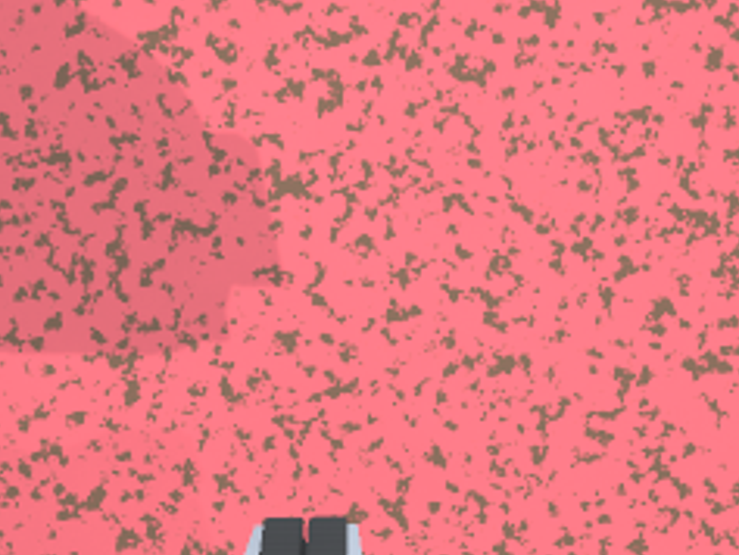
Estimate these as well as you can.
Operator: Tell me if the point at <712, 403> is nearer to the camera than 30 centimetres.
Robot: Yes
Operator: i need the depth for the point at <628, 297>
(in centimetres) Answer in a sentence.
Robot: It's about 16.0 centimetres away.
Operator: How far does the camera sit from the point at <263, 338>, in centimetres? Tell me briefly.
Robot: Looks like 16.5 centimetres.
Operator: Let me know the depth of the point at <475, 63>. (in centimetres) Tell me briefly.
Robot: Maybe 15.0 centimetres.
